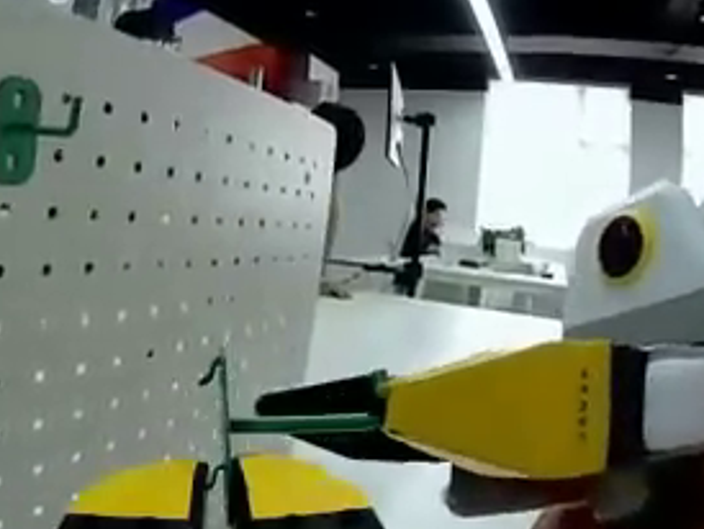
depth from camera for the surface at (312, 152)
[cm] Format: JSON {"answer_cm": 43.9}
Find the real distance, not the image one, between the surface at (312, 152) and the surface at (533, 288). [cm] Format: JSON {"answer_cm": 333.3}
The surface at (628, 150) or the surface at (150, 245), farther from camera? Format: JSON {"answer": "surface at (628, 150)"}
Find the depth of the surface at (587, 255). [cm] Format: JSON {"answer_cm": 20.4}
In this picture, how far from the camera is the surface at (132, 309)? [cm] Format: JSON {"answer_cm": 27.1}
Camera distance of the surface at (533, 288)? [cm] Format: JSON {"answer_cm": 351.4}
